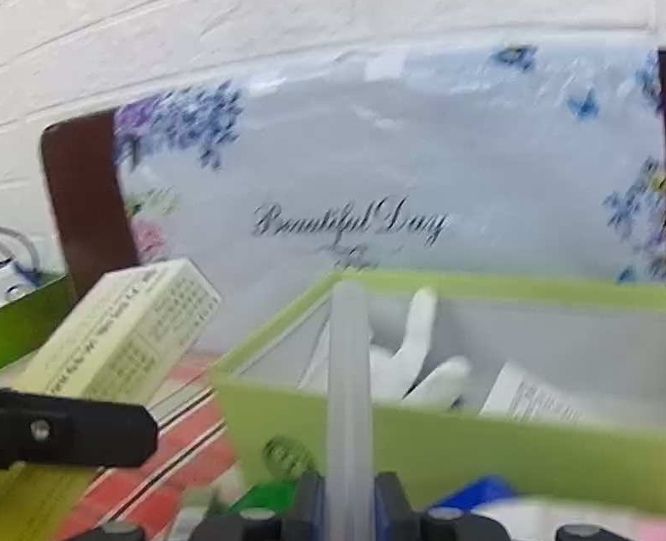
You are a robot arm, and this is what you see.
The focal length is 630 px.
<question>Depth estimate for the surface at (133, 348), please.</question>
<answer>About 7.1 in from the camera.</answer>
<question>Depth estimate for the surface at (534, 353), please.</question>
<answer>About 16.6 in from the camera.</answer>
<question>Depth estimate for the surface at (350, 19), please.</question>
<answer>About 17.7 in from the camera.</answer>
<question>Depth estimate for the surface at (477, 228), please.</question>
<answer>About 16.9 in from the camera.</answer>
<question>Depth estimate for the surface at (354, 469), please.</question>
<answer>About 5.2 in from the camera.</answer>
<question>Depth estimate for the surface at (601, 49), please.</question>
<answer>About 13.8 in from the camera.</answer>
